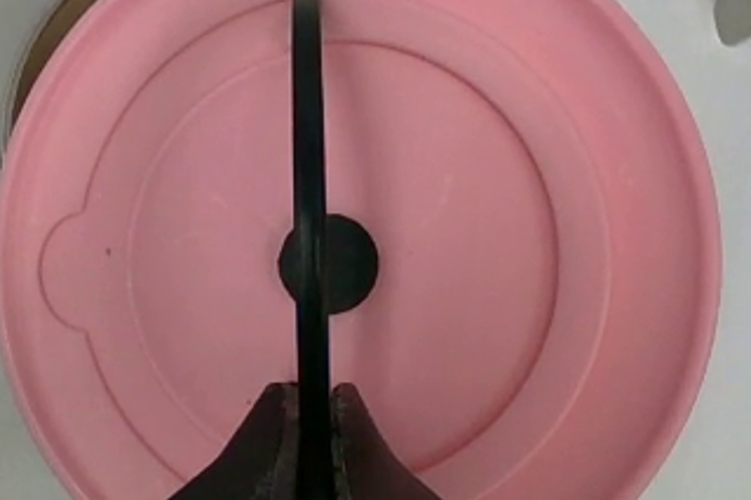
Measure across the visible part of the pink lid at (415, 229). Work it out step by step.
Physical size: about 12.1 cm
Opposite edges: (2, 192), (721, 258)
Size in the image = sqrt((721 - 2)^2 + (258 - 192)^2) = 722 px
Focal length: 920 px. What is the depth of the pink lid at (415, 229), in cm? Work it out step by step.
Depth = focal length * physical size / size in the image = 920 * 12.1 / 722 = 15.4 cm
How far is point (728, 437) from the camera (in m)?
0.323
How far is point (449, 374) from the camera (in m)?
0.157
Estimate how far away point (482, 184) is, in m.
0.158
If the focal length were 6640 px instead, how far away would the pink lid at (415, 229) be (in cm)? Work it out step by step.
Depth = focal length * physical size / size in the image = 6640 * 12.1 / 722 = 111.3 cm
